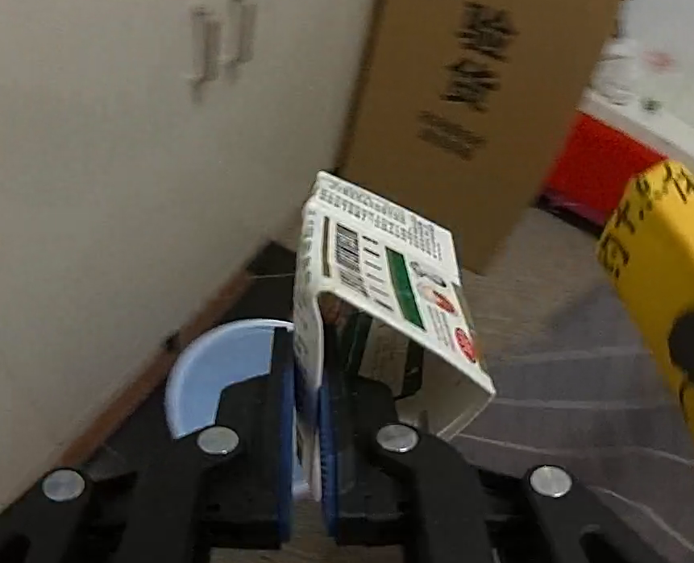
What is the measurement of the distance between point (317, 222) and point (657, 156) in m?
1.370

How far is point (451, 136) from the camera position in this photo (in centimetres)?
100.0

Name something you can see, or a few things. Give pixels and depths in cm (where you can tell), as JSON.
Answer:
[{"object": "open white carton", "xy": [388, 300], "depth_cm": 10.4}, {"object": "light blue bin", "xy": [215, 376]}]

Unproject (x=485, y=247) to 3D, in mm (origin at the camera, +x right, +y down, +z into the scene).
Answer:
(329, -74, 1145)

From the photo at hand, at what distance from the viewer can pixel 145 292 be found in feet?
2.222

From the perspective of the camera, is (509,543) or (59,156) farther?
(59,156)

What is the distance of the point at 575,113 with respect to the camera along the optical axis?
856 millimetres

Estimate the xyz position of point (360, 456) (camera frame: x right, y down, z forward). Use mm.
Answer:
(3, 30, 81)

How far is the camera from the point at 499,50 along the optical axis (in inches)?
32.74

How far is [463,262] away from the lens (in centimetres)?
119.5

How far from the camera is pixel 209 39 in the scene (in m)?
0.490

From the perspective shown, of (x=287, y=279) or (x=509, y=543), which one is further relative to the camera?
(x=287, y=279)

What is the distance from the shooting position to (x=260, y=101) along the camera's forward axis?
69.6cm

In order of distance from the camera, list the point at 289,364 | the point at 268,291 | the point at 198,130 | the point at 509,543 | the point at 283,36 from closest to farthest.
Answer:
the point at 509,543
the point at 289,364
the point at 198,130
the point at 283,36
the point at 268,291

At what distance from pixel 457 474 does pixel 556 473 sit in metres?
0.017

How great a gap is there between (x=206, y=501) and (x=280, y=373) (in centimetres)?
3.6

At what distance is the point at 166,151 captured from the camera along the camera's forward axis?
1.796ft

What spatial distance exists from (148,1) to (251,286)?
2.288 feet
